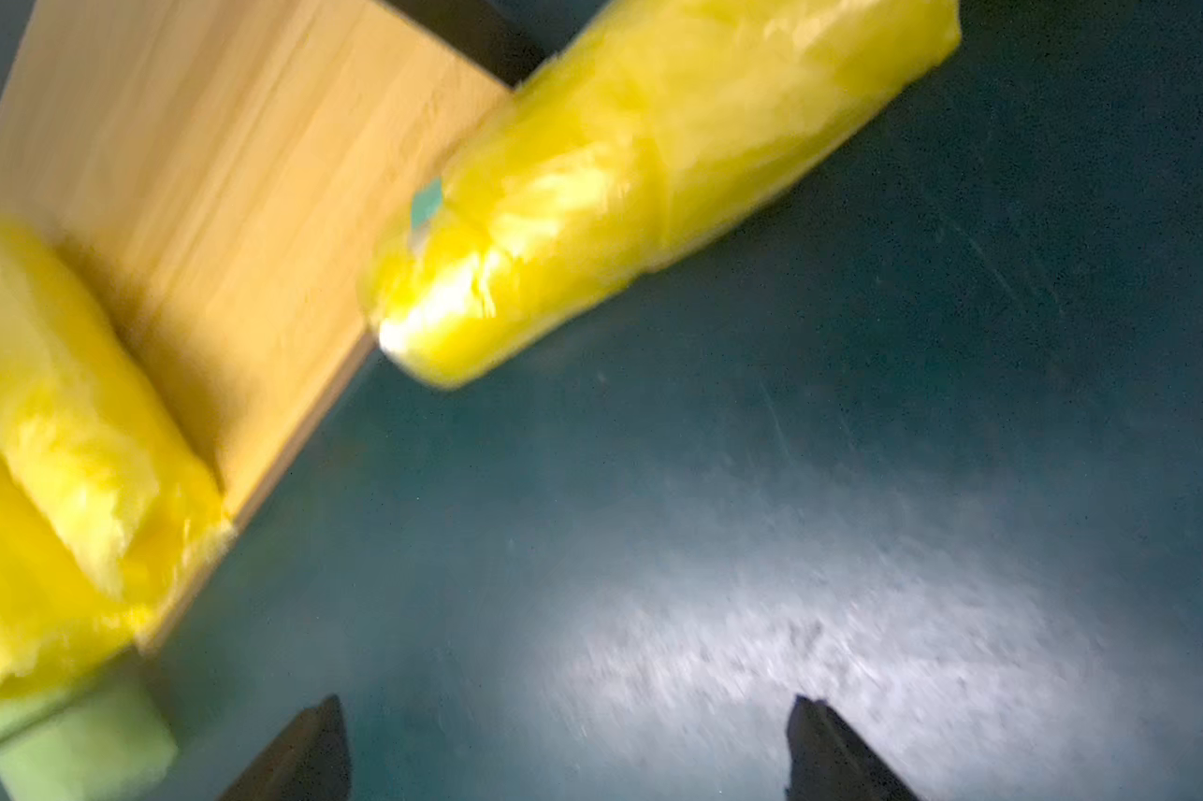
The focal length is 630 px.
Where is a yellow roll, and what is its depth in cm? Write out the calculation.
Location: (667, 141)
Endpoints: (585, 29), (744, 217)
Apparent span = √((744 − 585)² + (217 − 29)²) = 246 px
True span ≈ 5.2 cm
Distance from the camera = focal length × true span ÷ apparent span = 630 × 5.2 ÷ 246 = 13.3 cm
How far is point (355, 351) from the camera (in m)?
0.22
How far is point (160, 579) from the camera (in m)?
0.23
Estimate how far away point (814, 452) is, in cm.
16.5
